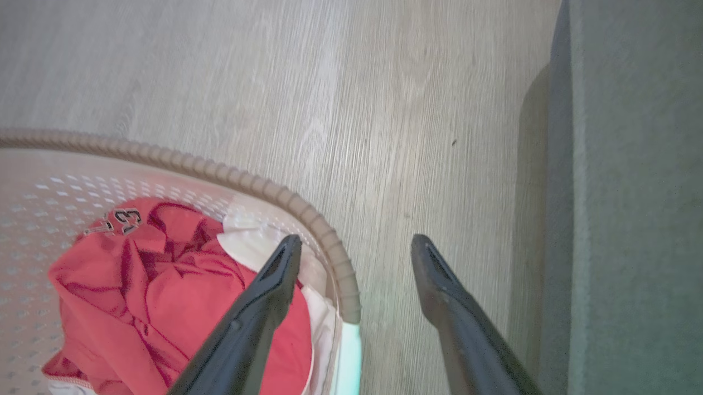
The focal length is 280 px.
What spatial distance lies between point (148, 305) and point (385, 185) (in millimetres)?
225

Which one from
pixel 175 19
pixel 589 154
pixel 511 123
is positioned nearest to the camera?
pixel 589 154

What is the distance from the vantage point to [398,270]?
0.877 ft

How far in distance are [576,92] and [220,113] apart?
1.087 ft

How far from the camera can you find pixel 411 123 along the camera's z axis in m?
0.293

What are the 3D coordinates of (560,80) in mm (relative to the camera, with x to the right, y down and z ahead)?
(167, -94, 214)

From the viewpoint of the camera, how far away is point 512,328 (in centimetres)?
25.1

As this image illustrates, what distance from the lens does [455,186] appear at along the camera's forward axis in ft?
0.910

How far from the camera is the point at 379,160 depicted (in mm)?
288

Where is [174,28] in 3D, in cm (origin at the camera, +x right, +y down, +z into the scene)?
(-22.8, -21.8, 34.5)

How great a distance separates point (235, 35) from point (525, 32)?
0.341 metres

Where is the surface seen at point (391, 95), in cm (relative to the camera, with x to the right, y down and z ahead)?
(4.4, -11.2, 30.1)

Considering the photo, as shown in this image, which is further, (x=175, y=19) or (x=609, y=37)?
(x=175, y=19)

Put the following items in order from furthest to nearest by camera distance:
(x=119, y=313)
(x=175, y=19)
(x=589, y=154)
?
(x=175, y=19), (x=119, y=313), (x=589, y=154)

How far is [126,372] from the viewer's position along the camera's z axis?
6.96 inches

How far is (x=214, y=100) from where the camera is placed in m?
0.318

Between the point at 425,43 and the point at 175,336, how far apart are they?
1.206 feet

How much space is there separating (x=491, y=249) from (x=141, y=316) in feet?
0.981

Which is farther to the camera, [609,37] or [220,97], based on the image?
[220,97]

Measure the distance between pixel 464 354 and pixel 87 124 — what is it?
456 mm

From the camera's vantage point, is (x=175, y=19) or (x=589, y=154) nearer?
(x=589, y=154)

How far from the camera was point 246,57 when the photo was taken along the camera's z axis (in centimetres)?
32.6

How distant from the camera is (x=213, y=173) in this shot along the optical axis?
0.142m
